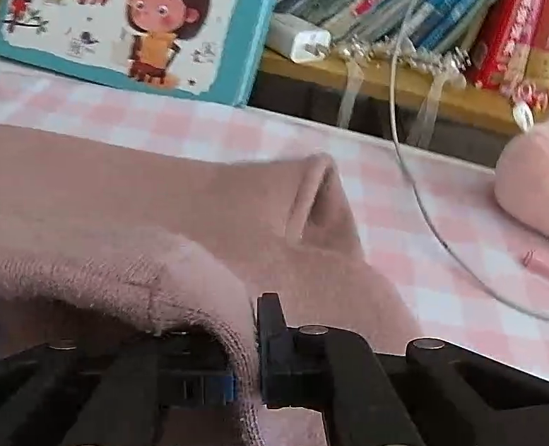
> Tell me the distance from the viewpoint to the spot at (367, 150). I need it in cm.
Around 40.8 cm.
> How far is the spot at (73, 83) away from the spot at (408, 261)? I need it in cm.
It's about 29.9 cm.
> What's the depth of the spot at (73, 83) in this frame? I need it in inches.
It's roughly 16.0 in from the lens.
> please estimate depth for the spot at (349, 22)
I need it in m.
Estimated at 0.471 m.
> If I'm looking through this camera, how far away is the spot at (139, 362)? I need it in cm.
Approximately 8.3 cm.
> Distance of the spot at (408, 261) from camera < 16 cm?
no
